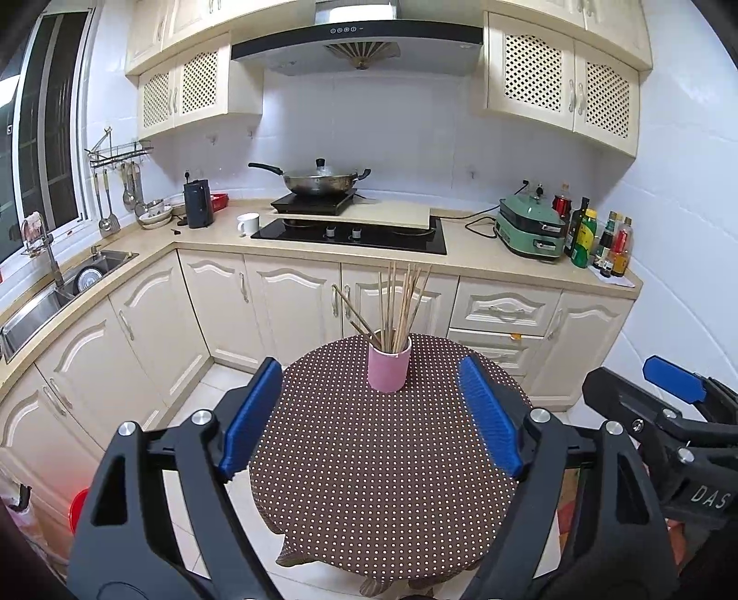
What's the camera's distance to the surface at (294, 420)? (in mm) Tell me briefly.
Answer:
I'd say 472 millimeters.
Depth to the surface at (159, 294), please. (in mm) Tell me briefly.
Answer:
977 millimeters from the camera.
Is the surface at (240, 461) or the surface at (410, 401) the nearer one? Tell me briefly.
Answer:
Pretty sure it's the surface at (240, 461).
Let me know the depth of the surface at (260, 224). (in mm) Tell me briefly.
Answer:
Depth: 1171 millimeters.
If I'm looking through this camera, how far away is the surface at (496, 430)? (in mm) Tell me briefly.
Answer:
Looks like 80 millimeters.
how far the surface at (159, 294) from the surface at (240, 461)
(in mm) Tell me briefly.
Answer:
About 1253 millimeters.
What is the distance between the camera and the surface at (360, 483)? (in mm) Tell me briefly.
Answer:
370 millimeters or so.
